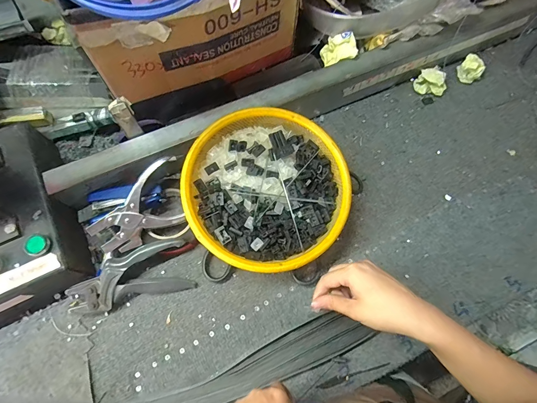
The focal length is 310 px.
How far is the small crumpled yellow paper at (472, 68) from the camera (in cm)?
59.5
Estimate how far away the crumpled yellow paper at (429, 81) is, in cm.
58.0
